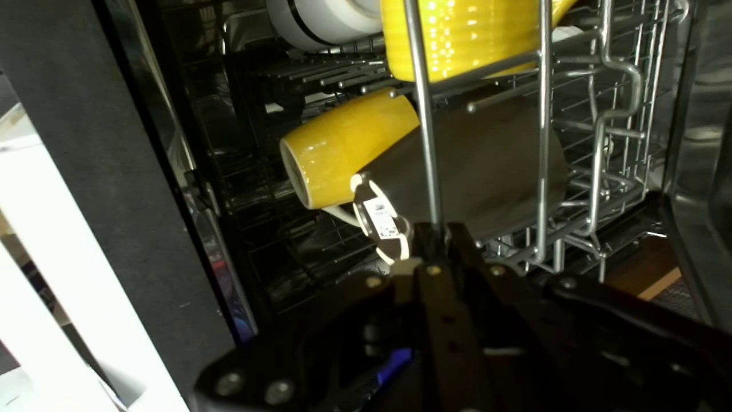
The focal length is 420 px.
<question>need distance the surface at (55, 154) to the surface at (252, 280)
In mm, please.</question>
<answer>approx 174 mm</answer>
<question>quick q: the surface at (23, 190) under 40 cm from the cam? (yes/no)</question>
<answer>yes</answer>
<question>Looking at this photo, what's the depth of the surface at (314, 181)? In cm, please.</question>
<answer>That's 32.0 cm.</answer>
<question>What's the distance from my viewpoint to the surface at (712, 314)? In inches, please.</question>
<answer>Roughly 16.9 in.</answer>
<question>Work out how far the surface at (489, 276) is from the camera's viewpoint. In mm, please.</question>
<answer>Its depth is about 124 mm.</answer>
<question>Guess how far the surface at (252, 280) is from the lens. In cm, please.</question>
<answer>Roughly 32.6 cm.</answer>
